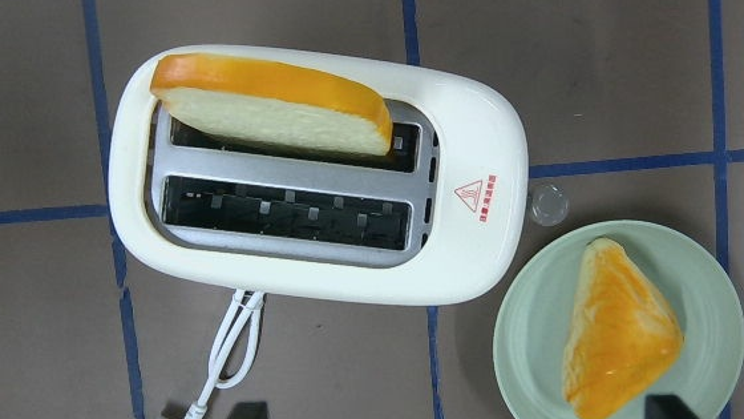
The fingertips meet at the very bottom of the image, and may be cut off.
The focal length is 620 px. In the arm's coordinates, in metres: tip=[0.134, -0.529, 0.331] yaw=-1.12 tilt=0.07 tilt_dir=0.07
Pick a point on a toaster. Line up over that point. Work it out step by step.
Toaster: at (413, 226)
Spot straight below the gripper: (422, 282)
Error right in the picture: about -0.004 m
Error up in the picture: about 0.029 m
Picture right, in the arm's axes = (cos(yaw), sin(yaw)) = (cos(-1.12), sin(-1.12)) = (0.436, -0.900)
Picture up, in the arm's axes = (-sin(yaw), cos(yaw)) = (0.900, 0.436)
Move = error right * picture right + error up * picture up = -0.004 * (0.436, -0.900) + 0.029 * (0.900, 0.436) = (0.024, 0.016) m
New position = tip + move = (0.134, -0.529) + (0.024, 0.016) = (0.158, -0.513) m
Length of the move = sqrt(0.024^2 + 0.016^2) = 0.029 m
Lined up already (within 0.02 m)? 0.029 >= 0.02, so no
